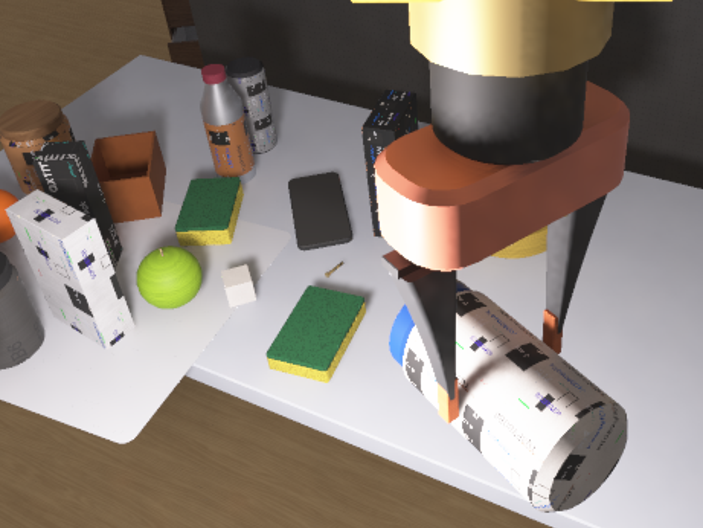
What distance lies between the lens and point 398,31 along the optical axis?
1.384 metres

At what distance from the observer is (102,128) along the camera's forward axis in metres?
1.343

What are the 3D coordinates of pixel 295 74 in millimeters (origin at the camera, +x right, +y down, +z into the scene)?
(-103, -347, 1569)

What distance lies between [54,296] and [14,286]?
6.3cm

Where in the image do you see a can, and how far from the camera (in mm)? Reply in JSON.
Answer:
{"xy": [253, 101], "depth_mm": 1189}

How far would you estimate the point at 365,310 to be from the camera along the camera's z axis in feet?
3.256

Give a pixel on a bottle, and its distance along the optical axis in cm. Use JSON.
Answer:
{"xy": [226, 127], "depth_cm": 113.7}

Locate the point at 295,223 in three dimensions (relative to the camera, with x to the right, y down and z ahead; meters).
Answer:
(-0.072, -0.053, 1.117)

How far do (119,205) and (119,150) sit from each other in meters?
0.106

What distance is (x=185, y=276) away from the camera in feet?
3.278

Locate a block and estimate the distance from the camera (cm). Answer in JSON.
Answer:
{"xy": [238, 286], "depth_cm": 101.1}

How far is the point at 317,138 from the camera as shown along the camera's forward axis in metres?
1.268

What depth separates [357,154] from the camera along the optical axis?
122.8cm

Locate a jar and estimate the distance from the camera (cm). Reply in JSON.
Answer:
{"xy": [520, 403], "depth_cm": 43.9}

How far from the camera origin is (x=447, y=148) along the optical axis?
36.9 cm

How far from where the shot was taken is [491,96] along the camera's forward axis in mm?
333
